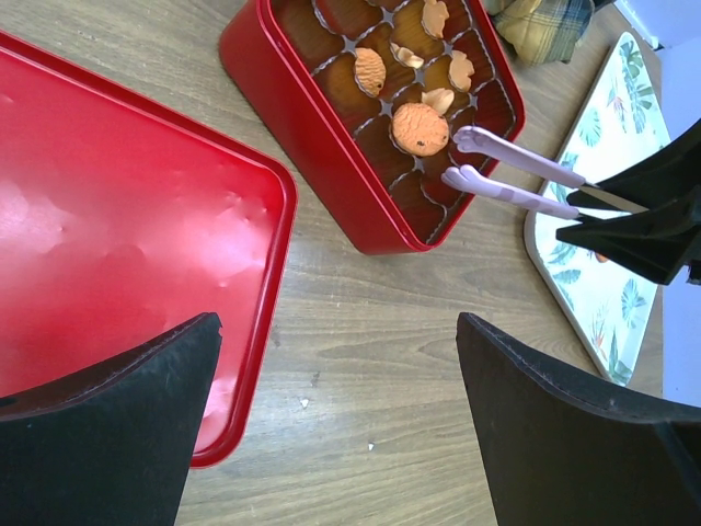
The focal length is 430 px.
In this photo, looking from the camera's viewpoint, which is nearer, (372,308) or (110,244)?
(110,244)

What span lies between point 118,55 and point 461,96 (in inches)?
9.23

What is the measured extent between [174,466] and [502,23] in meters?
0.478

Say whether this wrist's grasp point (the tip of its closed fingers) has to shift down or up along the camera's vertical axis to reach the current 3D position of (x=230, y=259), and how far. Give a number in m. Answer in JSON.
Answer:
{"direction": "up", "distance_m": 0.024}

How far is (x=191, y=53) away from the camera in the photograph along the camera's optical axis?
250 millimetres

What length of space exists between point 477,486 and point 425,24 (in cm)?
39.4

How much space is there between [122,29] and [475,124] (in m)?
0.278

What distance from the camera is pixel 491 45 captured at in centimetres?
33.6

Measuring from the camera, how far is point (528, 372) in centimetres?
9.1

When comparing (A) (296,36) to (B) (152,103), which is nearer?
(B) (152,103)

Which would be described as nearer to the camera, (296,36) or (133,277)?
(133,277)

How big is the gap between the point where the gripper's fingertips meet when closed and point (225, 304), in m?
0.128

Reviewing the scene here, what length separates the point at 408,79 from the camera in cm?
29.7

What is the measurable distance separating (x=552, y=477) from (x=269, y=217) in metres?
0.229

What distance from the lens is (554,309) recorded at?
19.25 inches

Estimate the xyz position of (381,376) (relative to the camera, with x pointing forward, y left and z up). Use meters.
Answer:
(0.329, -0.022, -0.083)

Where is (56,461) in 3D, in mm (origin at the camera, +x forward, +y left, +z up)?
(71, 49, -32)

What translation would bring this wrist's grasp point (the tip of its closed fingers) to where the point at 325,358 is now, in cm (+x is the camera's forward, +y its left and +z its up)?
(14.9, 1.3, -4.4)

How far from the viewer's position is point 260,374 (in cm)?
26.8

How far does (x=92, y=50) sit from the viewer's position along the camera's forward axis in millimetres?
219

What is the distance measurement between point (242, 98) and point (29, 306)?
6.50 inches

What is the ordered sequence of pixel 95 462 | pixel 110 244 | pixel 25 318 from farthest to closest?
pixel 110 244
pixel 25 318
pixel 95 462

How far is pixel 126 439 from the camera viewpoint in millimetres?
91

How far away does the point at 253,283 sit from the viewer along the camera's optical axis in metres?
0.268

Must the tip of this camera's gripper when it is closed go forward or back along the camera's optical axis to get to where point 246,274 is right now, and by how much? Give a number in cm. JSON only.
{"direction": "forward", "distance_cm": 11.6}

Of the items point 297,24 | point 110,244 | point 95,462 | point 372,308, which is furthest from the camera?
point 372,308

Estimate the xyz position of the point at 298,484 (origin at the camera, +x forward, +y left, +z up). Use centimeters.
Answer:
(28.1, 3.6, -14.3)
